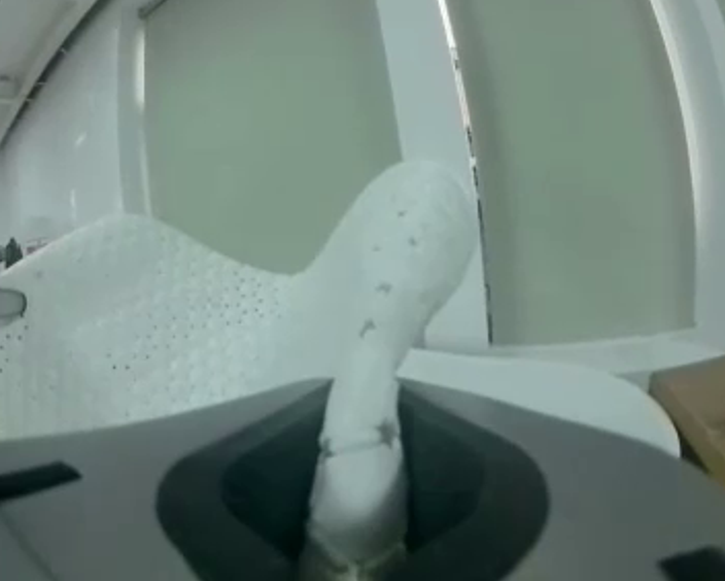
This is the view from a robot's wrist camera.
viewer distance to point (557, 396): 792 millimeters
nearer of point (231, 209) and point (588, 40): point (588, 40)
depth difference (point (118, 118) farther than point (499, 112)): 429 millimeters
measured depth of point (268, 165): 1235 millimeters
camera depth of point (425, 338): 1032 millimeters
